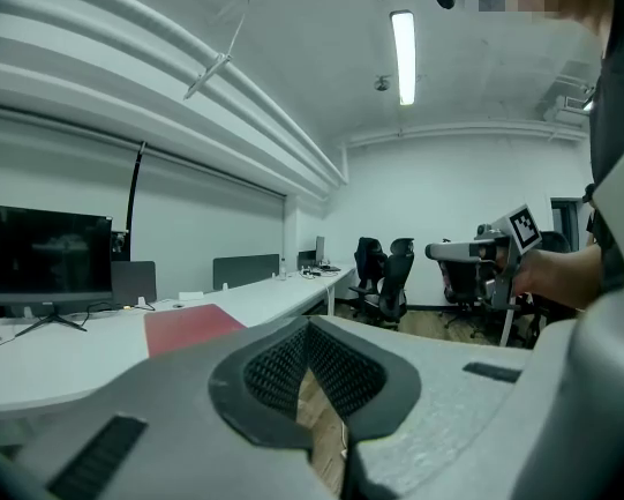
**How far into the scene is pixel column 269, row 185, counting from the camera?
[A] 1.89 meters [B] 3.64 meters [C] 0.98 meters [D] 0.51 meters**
[A]

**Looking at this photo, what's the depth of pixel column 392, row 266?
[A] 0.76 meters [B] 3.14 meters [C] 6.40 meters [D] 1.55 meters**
[D]

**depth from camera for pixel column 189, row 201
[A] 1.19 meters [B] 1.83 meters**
[A]

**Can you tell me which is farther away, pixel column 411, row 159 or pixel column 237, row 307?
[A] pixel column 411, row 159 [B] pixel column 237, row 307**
[A]

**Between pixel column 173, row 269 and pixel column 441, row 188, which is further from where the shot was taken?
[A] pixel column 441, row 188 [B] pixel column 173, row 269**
[A]

